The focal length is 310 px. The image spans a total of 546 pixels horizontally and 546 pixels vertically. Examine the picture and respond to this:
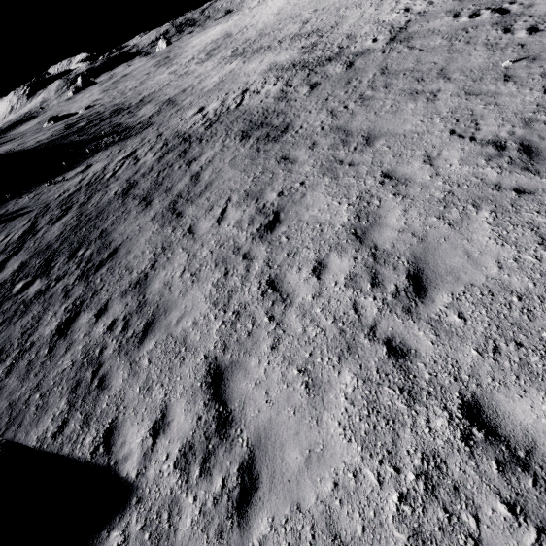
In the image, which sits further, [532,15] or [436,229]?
[532,15]

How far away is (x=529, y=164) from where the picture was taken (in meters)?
6.27

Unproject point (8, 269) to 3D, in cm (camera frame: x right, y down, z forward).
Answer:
(-998, -14, 1176)

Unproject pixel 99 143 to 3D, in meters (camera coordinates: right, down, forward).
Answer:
(-12.41, -9.30, 22.08)

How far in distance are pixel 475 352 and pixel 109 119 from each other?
34428mm

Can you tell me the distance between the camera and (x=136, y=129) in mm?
21813

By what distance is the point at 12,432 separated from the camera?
6.36 metres

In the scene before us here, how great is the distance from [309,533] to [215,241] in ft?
21.7

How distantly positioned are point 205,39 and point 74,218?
72202 millimetres

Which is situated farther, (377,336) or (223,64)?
(223,64)

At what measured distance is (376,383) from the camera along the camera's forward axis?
457cm

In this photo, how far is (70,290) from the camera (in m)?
9.45

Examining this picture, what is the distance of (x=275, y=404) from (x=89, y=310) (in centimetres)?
618

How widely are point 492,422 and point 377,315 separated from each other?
80.9 inches

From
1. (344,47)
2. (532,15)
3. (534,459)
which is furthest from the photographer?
(344,47)

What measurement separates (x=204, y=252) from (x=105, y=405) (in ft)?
13.7

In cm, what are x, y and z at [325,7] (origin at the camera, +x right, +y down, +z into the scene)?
(485, -2428, 2776)

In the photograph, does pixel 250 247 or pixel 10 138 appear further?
pixel 10 138

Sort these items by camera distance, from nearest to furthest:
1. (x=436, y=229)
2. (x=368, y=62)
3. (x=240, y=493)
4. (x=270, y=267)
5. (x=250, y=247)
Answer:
(x=240, y=493), (x=436, y=229), (x=270, y=267), (x=250, y=247), (x=368, y=62)

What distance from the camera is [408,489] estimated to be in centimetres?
365

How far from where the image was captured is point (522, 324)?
4.34 metres

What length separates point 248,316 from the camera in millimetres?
6374

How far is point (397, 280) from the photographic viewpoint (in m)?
5.61
